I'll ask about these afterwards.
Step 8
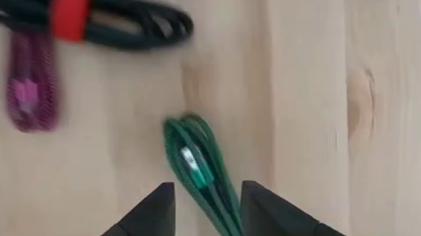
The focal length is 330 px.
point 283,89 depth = 192 mm
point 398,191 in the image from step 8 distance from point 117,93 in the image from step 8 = 174 mm
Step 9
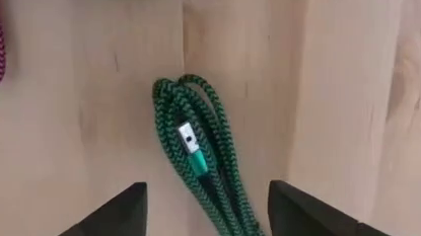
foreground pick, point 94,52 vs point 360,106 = point 94,52
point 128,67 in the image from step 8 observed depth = 187 mm
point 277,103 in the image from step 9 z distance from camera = 148 mm
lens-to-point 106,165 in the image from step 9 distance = 144 mm
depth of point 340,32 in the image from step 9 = 146 mm
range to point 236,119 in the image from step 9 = 147 mm
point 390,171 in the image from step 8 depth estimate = 200 mm
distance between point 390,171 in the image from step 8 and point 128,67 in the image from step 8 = 164 mm
